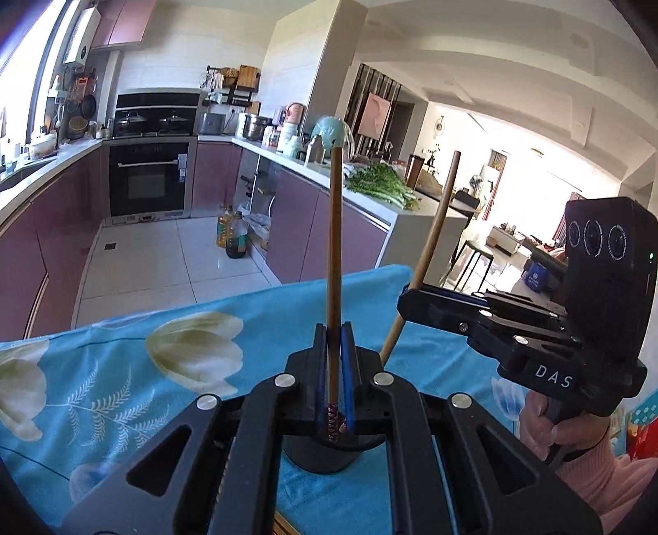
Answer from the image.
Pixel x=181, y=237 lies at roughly 1.84 m from the camera.
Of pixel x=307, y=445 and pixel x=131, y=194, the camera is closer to pixel x=307, y=445.
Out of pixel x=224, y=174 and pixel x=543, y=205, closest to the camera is pixel x=224, y=174.
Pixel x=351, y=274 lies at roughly 0.57 m from the camera.
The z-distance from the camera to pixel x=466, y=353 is 0.42 m.
